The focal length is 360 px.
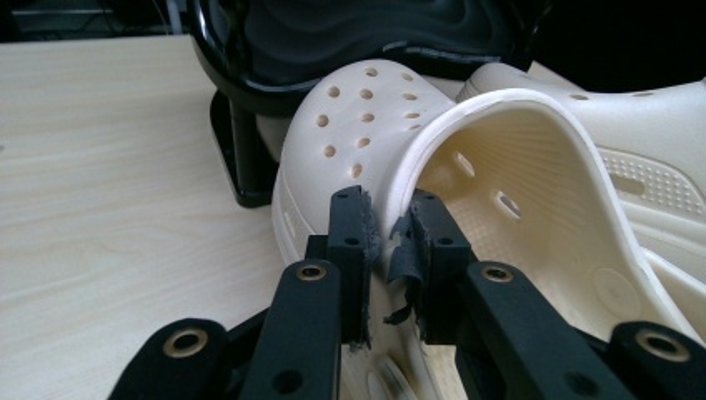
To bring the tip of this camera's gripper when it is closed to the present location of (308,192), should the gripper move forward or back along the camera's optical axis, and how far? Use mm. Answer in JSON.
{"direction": "forward", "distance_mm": 44}

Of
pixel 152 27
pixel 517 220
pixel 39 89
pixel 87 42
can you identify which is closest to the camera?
pixel 517 220

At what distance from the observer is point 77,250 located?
0.241 meters

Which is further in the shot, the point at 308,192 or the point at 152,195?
the point at 152,195

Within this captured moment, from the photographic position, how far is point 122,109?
1.176 feet

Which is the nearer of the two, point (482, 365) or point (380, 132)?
point (482, 365)

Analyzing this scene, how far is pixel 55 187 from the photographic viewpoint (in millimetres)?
278

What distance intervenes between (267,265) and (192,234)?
0.203 ft

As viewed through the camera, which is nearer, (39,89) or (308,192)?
(308,192)

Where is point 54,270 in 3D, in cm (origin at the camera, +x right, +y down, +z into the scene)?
(-19.1, 4.5, 22.9)

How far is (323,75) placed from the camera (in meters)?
0.229

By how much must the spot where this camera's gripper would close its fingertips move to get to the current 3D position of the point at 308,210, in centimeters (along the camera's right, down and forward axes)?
(-2.8, -0.3, 4.1)

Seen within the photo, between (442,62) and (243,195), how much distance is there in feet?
0.599

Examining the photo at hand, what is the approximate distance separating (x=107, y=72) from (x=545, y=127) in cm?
45.7

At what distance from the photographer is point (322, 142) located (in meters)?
0.167

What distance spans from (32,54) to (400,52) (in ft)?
1.420

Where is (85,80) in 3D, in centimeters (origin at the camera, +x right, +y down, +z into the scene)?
(-28.8, -12.9, 38.6)

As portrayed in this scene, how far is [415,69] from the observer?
27.4cm

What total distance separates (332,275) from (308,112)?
12.8 centimetres

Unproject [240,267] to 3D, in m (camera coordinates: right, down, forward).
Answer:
(-0.077, 0.046, 0.248)

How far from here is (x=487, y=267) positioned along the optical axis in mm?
73

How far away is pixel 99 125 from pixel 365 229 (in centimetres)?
35.3

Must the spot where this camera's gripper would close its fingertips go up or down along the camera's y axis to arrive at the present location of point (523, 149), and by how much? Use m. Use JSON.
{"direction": "up", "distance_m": 0.028}

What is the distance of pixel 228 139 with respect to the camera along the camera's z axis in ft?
1.068

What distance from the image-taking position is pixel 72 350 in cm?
19.8

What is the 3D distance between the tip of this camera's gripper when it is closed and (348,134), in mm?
64

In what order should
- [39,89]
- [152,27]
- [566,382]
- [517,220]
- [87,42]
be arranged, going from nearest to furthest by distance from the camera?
[566,382], [517,220], [39,89], [87,42], [152,27]
